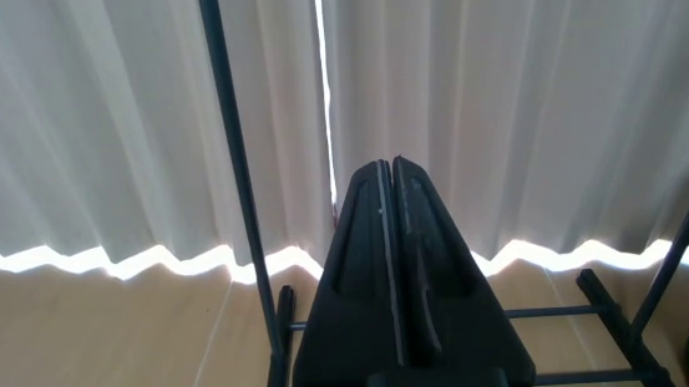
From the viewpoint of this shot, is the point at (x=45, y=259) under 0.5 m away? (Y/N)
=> N
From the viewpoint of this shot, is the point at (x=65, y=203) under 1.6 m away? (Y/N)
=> Y
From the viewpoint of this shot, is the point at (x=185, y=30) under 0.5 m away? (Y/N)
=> N
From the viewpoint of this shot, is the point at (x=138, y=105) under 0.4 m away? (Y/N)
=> N
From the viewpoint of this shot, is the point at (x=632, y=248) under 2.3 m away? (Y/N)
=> Y
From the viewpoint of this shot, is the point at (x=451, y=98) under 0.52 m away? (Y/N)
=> N
